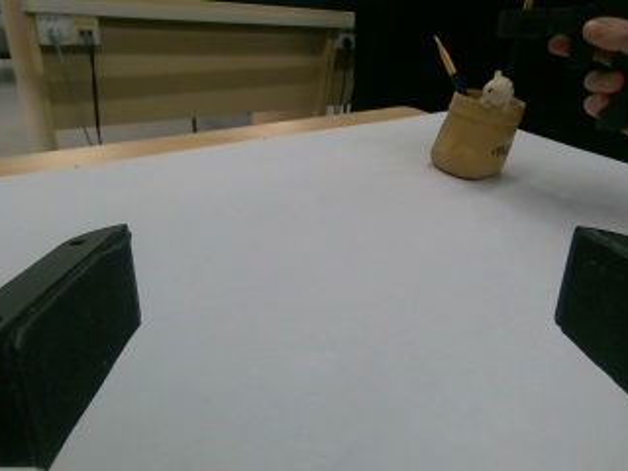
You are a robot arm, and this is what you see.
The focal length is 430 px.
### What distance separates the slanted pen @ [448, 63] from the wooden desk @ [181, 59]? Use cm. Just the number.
137.0

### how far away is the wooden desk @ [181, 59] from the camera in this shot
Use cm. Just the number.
155.9

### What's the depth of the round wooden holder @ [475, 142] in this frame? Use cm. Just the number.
43.1

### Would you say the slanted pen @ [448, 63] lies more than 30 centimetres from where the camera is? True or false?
true

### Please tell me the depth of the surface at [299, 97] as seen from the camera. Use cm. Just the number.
199.3

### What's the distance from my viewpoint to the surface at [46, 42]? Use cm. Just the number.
127.2

